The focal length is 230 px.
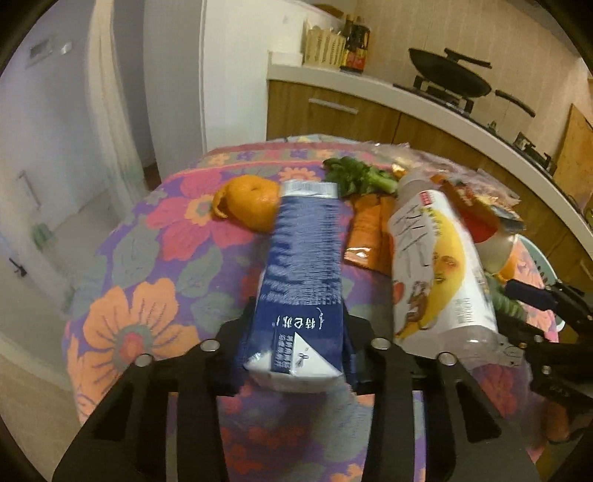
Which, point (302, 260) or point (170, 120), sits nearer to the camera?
point (302, 260)

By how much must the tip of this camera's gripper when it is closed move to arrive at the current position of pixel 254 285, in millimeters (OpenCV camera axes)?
(-30, -5, 32)

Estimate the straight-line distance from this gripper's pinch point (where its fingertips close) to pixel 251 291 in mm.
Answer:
43

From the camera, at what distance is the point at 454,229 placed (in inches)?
4.82

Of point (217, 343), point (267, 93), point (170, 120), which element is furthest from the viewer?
point (267, 93)

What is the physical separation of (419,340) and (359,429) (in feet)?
0.216

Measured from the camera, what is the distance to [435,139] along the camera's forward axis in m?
0.430

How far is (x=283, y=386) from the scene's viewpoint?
3.30 inches

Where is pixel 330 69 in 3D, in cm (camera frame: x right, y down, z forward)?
(12.1, -62.9, 63.3)

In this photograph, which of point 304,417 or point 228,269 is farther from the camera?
point 228,269

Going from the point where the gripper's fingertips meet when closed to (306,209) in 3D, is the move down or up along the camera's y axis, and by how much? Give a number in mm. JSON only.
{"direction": "up", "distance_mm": 56}

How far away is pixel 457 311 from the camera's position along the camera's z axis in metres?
0.089

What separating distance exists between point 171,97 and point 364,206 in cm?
58.4

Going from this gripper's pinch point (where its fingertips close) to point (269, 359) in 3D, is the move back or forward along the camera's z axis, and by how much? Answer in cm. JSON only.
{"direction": "back", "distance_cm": 5.4}

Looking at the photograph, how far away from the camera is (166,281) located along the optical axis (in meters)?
0.156

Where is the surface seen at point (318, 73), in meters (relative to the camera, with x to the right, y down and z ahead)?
(0.058, -0.446, 0.468)

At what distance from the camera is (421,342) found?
100 millimetres

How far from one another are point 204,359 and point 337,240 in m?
0.086

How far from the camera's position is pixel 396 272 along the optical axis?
0.152 meters

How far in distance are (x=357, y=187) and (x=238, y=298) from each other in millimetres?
169

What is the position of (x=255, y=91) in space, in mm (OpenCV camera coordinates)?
(-116, -438, 538)

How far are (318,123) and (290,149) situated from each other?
1.124ft

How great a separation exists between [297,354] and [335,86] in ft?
1.976

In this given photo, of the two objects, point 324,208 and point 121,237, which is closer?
point 324,208

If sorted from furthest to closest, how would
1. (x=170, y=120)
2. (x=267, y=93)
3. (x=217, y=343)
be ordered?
(x=267, y=93), (x=170, y=120), (x=217, y=343)

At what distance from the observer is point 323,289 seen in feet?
0.324

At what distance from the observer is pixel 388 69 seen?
2.468 ft
